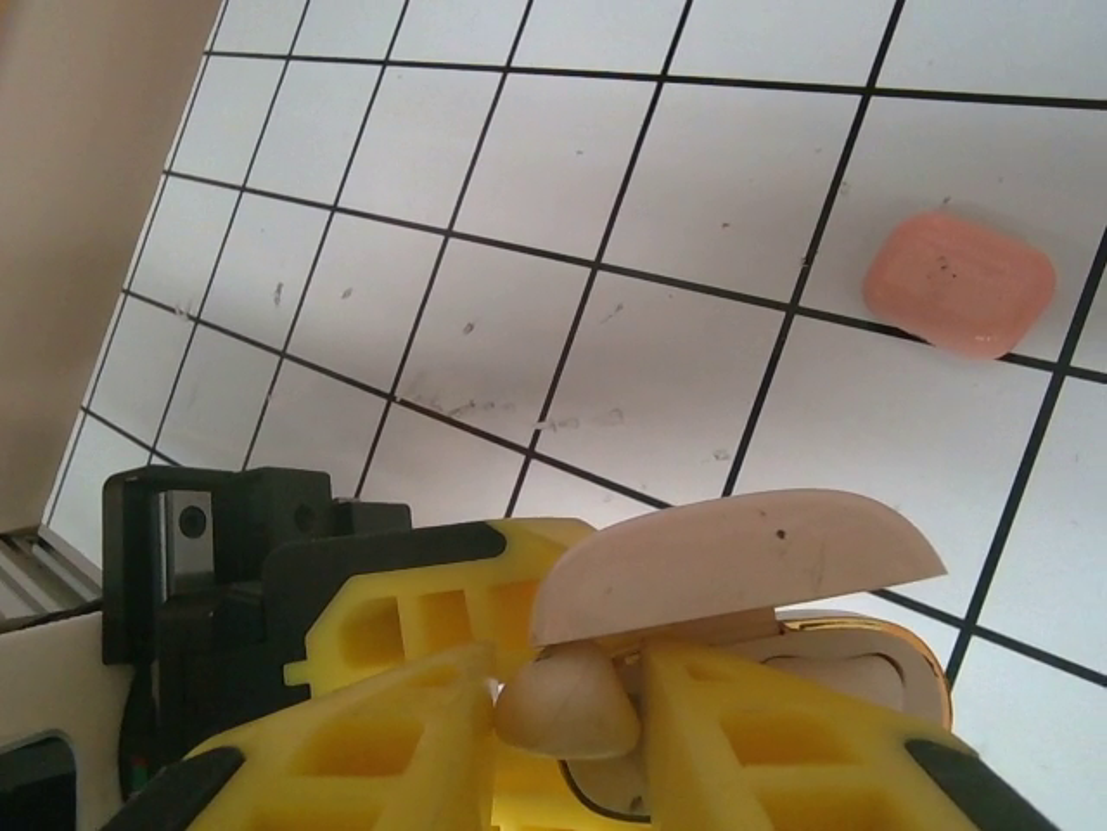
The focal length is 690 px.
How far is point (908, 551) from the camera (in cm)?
8.1
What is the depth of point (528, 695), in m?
0.085
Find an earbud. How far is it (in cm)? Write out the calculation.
Position in the image: (563, 702)
Edges: (567, 646), (567, 760)
Span in the image = 760 - 646 = 114 px
Real span ≈ 1.4 cm
Distance from the camera = focal length · real span / span in the image = 690 · 1.4 / 114 = 8.5 cm
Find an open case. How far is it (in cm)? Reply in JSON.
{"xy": [744, 554], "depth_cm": 8.0}
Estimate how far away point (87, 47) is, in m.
0.536
